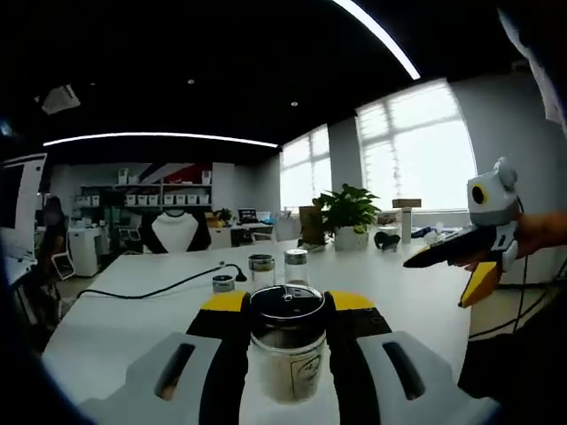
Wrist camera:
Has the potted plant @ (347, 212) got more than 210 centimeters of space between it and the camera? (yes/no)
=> no
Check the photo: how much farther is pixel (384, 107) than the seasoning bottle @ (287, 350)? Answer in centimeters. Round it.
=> Pixel (384, 107) is 217 centimeters farther back.
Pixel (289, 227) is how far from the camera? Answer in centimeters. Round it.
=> I'd estimate 202 centimeters.
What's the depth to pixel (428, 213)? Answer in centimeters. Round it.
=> Roughly 183 centimeters.
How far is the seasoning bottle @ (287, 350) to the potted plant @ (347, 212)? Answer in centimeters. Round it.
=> Close to 94 centimeters.
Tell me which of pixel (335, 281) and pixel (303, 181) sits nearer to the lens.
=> Looks like pixel (335, 281).
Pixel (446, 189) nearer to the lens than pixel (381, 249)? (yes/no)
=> no
